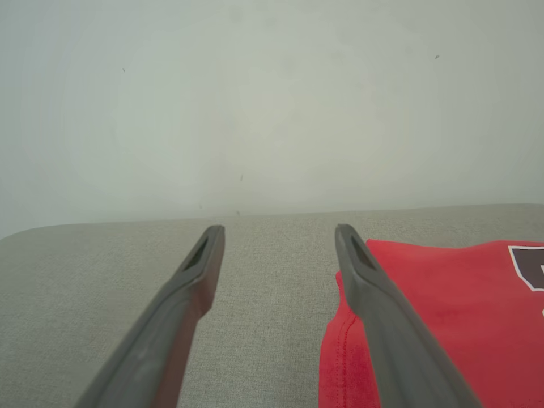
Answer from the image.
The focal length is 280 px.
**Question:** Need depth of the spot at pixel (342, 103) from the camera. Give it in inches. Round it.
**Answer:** 19 inches

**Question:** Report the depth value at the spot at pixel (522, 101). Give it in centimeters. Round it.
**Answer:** 44 centimeters

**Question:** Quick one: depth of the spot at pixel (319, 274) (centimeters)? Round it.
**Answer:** 31 centimeters

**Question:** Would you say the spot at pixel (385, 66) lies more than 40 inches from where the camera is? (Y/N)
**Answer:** N

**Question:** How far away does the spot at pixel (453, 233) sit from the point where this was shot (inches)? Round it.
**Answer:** 13 inches

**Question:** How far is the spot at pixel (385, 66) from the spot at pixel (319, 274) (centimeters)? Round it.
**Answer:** 37 centimeters

